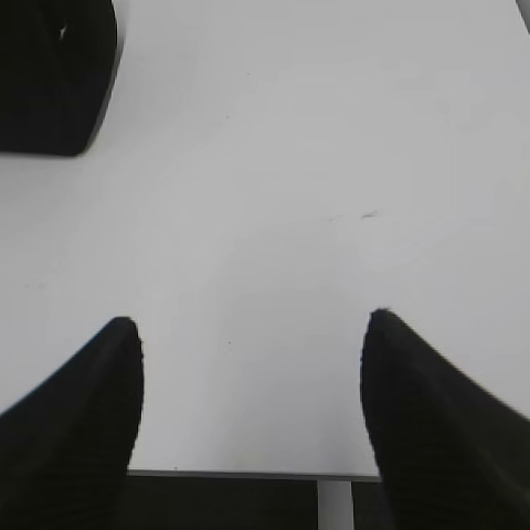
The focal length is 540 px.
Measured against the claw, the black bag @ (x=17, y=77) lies left.
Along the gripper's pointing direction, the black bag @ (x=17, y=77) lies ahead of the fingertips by 30.4 centimetres.
